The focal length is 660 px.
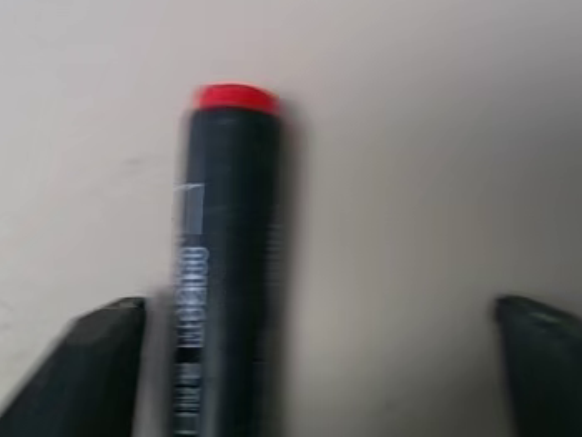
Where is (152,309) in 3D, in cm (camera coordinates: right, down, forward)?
(-2.6, 1.7, 12.1)

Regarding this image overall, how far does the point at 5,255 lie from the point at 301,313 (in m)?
0.057

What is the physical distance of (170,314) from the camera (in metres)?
0.121

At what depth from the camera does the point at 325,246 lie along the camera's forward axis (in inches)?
4.97

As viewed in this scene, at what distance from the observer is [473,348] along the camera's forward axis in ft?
0.395

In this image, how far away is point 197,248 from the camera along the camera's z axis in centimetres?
11.5

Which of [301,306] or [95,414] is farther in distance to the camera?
[301,306]

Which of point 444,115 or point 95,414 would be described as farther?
point 444,115

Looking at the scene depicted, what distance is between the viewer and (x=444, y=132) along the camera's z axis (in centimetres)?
12.9

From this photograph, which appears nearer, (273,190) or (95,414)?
(95,414)

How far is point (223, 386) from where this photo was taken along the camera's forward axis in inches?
4.26

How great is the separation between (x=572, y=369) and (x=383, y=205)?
48 mm

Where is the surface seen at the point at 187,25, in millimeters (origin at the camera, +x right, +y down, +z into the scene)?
(-20, -37, 130)

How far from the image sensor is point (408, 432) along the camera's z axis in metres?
0.118

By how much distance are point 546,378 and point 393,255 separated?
37 millimetres

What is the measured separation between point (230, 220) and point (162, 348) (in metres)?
0.028

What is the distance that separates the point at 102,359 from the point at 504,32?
0.317 feet

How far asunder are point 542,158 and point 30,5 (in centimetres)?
10.4

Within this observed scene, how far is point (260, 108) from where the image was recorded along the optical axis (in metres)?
0.120

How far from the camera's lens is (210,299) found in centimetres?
11.2

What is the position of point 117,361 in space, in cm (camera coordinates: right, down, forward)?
(-2.6, 2.2, 9.7)
